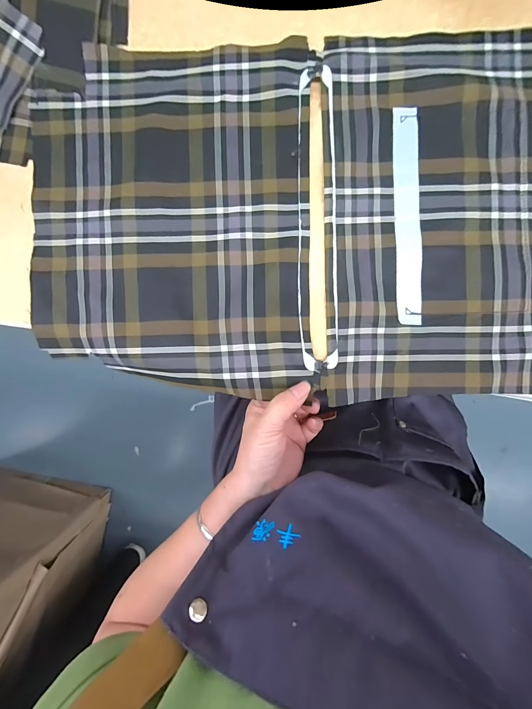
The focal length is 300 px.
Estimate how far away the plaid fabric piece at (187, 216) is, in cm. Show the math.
Edges: (171, 54), (171, 381)
Real size ≈ 32.4 cm
Size in the image = 381 - 54 = 327 px
Distance from the camera = focal length · real size / size in the image = 300 · 32.4 / 327 = 29.7 cm
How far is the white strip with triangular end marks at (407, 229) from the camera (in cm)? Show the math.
Edges: (405, 107), (409, 326)
Real size ≈ 21.4 cm
Size in the image = √((409 - 405)² + (326 - 107)²) = 219 px
Distance from the camera = focal length · real size / size in the image = 300 · 21.4 / 219 = 29.3 cm
